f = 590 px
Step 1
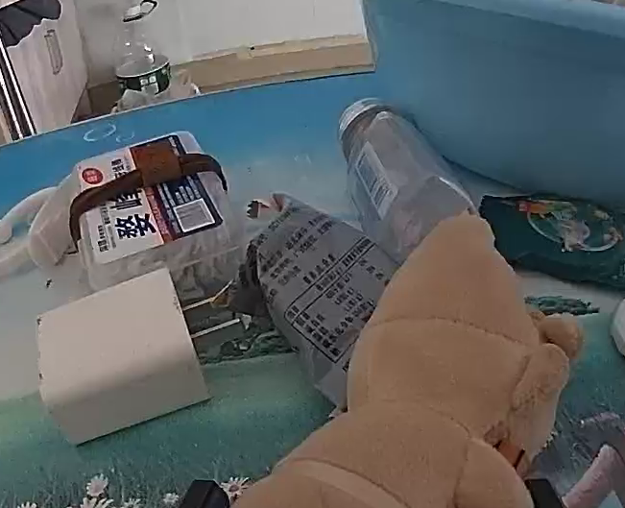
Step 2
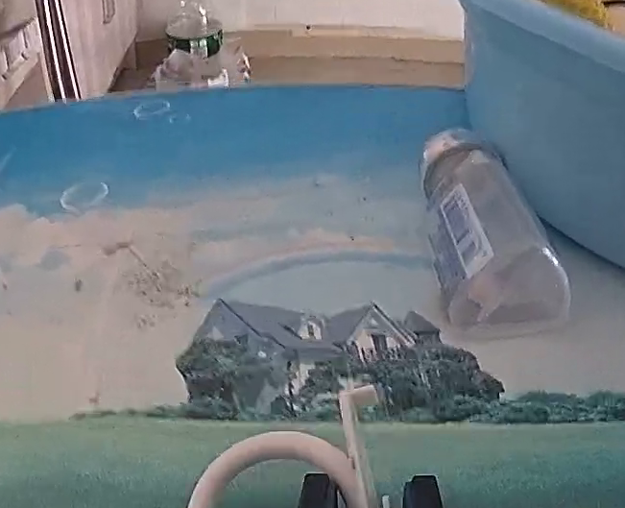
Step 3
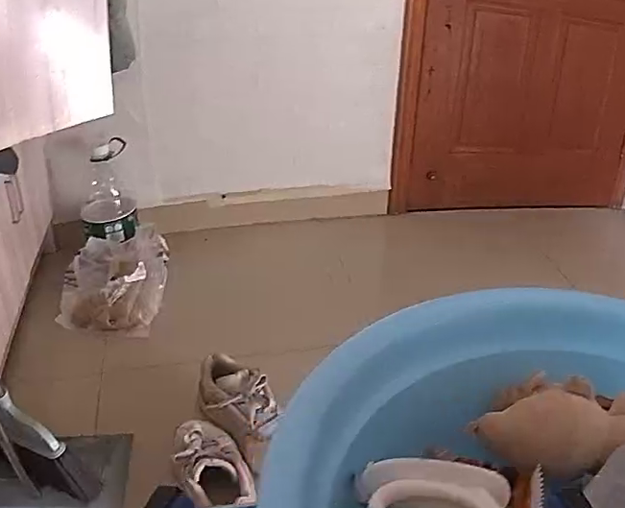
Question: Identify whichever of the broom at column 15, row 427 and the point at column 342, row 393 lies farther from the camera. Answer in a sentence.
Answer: I think the broom at column 15, row 427.

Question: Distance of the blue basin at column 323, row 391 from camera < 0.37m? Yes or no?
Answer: yes

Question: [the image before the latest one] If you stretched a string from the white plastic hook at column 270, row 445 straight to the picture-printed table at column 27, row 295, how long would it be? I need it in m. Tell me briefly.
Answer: 0.116m

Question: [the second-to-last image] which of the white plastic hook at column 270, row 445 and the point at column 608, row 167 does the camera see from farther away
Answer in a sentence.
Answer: The point at column 608, row 167 is deeper.

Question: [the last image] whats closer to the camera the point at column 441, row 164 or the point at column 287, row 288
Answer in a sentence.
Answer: That would be the point at column 287, row 288.

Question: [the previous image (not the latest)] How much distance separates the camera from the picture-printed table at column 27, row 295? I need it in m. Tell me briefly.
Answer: 0.194m, roughly.

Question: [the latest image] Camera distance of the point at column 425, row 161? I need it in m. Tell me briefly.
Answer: Roughly 1.727m.

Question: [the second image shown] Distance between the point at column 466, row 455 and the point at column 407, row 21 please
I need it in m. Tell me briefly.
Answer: Estimated: 1.696m.

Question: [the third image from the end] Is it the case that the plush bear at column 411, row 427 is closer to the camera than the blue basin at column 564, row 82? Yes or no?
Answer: yes

